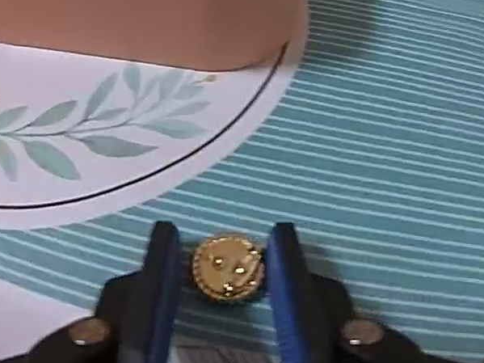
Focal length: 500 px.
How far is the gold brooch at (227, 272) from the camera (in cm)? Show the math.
Real size ~ 1.7 cm
Opposite edges: (227, 234), (227, 302)
Size in pixels = 302 - 234 = 68 px
Distance from the camera = focal length * real size / size in pixels = 500 * 1.7 / 68 = 12.5 cm
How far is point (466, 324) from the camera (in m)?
0.116
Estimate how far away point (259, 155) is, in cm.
15.1
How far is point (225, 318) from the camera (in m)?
0.119
